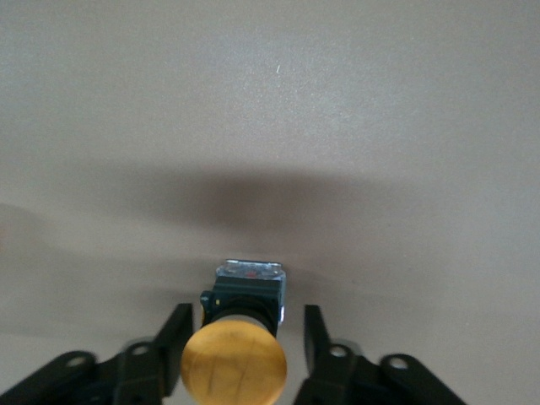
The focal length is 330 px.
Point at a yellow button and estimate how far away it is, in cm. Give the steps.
Pixel: (233, 359)
Edge pixels: (181, 362), (285, 362)
Size in pixels = 285 - 181 = 104 px
Actual size ≈ 3.7 cm
Depth = focal length × actual size / size in pixels = 330 × 3.7 / 104 = 11.7 cm
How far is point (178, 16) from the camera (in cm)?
16.7
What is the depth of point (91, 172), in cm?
18.3
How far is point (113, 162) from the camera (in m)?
0.18
